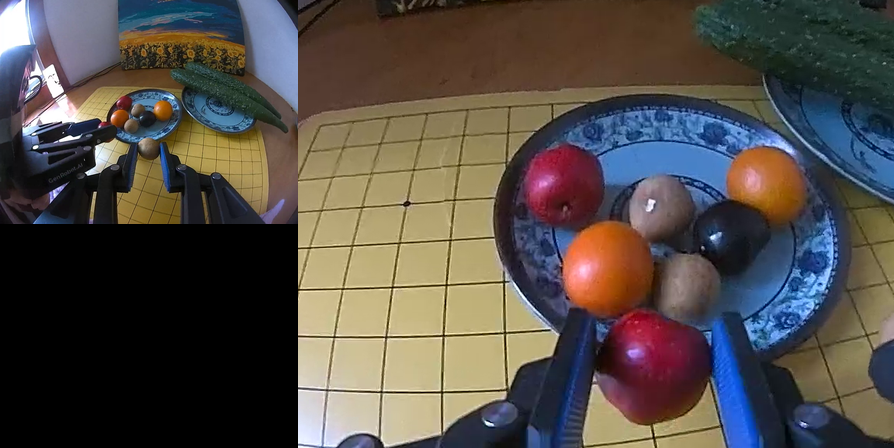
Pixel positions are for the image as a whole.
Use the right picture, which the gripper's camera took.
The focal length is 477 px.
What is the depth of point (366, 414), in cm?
13.4
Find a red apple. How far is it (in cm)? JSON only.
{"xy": [652, 365], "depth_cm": 11.1}
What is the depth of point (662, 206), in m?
0.18
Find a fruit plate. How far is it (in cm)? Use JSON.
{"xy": [804, 292], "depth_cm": 17.9}
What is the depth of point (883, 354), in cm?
11.0
